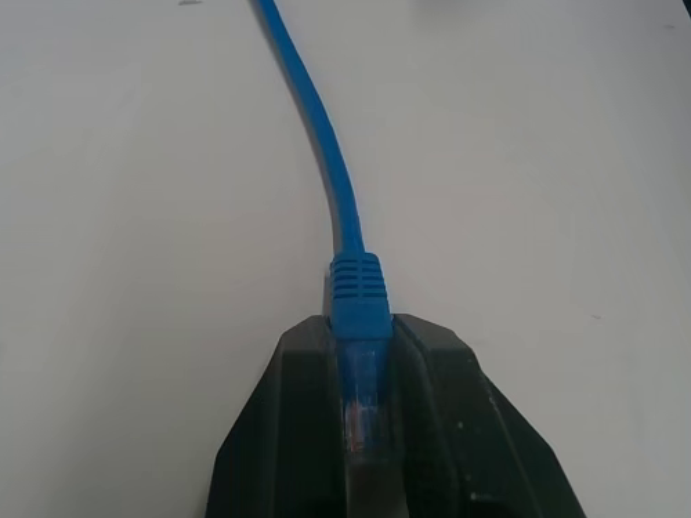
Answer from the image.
If I'm looking through this camera, how far away is the spot at pixel (252, 405)?
Answer:
approx. 0.070 metres
Tell me whether the spot at pixel (415, 452) is closer to the camera than the spot at pixel (93, 386).
Answer:
yep
Give the depth of the spot at pixel (395, 513) relative to the camera.
Answer:
approx. 0.084 metres
How far is the spot at pixel (619, 438) from me, looking through this camera?
Answer:
approx. 0.101 metres
what's the real distance the spot at pixel (93, 386) to the spot at pixel (395, 513)
Answer:
approx. 0.059 metres
